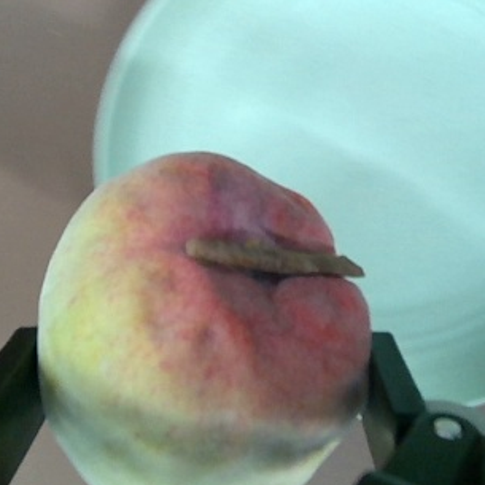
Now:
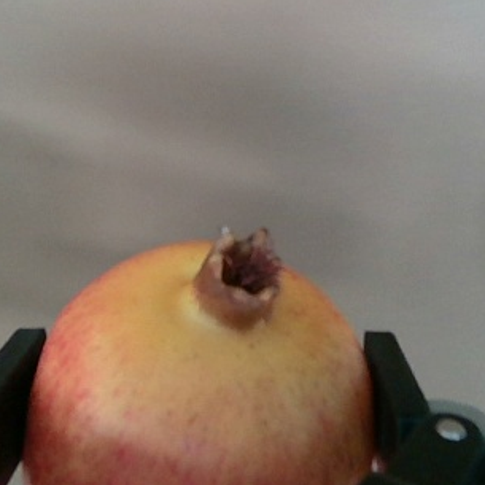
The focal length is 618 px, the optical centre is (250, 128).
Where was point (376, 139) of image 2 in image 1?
out of view
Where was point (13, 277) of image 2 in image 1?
out of view
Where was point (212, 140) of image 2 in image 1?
out of view
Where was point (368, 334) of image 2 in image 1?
on the gripper
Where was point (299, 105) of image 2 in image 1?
out of view
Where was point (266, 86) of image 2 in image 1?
out of view
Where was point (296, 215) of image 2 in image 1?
out of view
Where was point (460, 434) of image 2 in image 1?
on the gripper
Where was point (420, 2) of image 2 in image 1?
out of view
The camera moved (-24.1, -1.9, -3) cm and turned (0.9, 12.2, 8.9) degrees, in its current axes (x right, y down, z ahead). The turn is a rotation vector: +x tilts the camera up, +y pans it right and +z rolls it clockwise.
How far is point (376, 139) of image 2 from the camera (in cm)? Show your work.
In image 1: out of view, so can't triangulate
Estimated depth ≈ 25.2 cm
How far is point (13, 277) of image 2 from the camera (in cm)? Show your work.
In image 1: out of view, so can't triangulate
Estimated depth ≈ 24.1 cm
